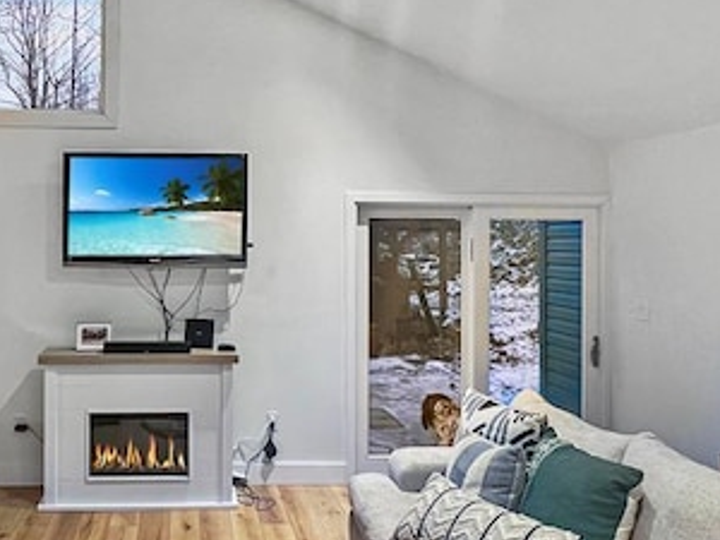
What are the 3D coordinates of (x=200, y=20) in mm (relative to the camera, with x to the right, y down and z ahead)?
(-999, -1570, 4477)

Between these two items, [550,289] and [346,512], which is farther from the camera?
[550,289]

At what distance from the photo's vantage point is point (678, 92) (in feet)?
12.8

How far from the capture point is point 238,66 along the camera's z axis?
179 inches

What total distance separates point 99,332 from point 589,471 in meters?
2.83

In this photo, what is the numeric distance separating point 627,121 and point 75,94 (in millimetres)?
3285

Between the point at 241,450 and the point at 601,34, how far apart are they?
10.0 feet

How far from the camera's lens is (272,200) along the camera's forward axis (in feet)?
15.3

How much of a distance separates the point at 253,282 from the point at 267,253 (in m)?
0.20

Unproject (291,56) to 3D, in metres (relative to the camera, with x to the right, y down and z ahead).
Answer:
(-0.44, -1.35, 4.63)

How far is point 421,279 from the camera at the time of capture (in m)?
5.03

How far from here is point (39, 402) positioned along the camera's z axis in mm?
4399

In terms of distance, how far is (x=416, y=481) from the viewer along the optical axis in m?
3.35

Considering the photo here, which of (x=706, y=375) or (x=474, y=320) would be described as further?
(x=474, y=320)

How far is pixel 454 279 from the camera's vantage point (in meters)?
5.08

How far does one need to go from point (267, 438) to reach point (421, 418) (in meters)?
1.00

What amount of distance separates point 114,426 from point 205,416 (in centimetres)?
54

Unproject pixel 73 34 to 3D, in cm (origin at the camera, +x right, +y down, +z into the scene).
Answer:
(-183, -151, 444)

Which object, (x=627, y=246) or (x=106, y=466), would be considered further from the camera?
(x=627, y=246)

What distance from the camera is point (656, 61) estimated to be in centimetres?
364

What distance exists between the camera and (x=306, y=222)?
473 centimetres
